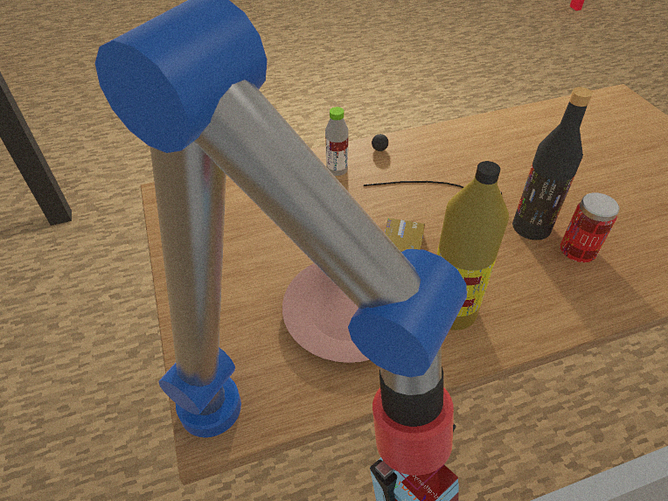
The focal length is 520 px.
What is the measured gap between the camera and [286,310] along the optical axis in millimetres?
895

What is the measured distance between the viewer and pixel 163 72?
0.278 meters

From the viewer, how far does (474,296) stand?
82.0 cm

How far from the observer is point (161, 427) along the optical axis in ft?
4.692

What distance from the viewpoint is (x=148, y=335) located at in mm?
1633

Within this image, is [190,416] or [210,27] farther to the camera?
[190,416]

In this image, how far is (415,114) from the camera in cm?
245.7

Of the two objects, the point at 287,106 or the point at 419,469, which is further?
the point at 287,106

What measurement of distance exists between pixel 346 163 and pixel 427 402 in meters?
0.781

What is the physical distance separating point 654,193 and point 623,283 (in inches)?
11.56

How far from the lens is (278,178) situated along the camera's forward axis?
1.096 ft

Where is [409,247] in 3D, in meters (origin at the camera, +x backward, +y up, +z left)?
(-0.976, 0.005, -0.142)

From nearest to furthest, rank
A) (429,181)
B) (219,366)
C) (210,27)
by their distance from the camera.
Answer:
1. (210,27)
2. (219,366)
3. (429,181)

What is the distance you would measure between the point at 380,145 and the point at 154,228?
529 mm

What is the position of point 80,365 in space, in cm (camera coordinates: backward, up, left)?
(-156.4, -34.2, 75.6)

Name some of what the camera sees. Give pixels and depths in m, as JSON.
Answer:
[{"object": "bottle", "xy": [337, 142], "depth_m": 1.101}, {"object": "jar", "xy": [589, 227], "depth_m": 0.916}]

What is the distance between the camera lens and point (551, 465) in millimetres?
1349

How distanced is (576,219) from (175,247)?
757 mm
